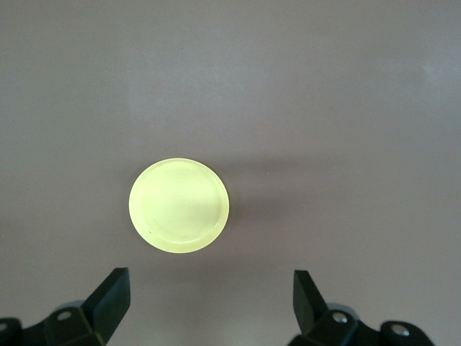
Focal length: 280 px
forward reach from the jaw tips to the yellow plate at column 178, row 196 - 37 cm
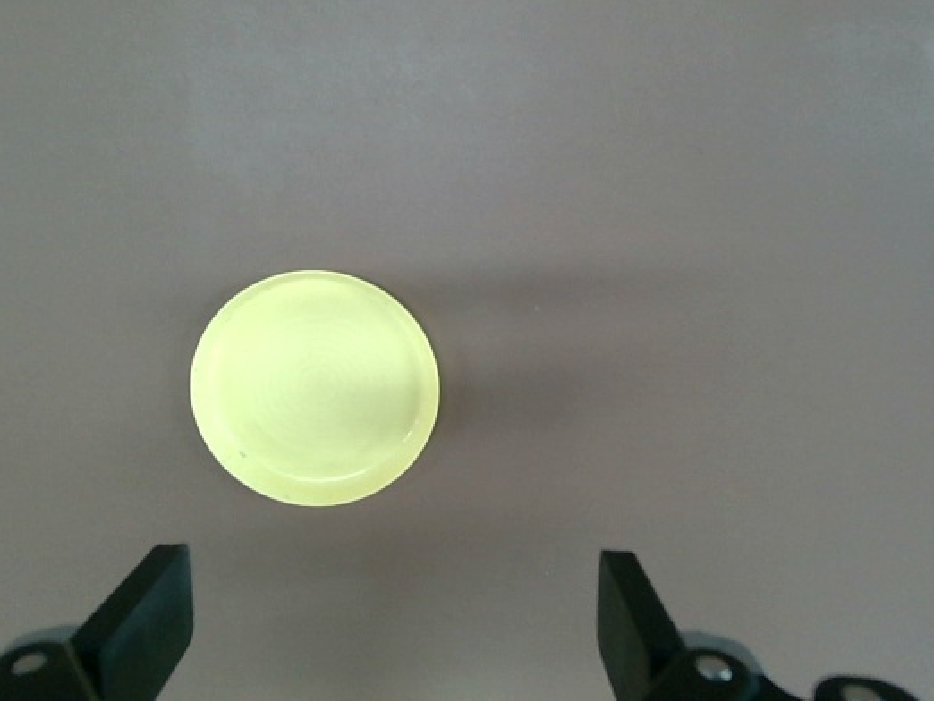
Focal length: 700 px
forward reach from the jaw tips to the yellow plate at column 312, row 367 - 37 cm
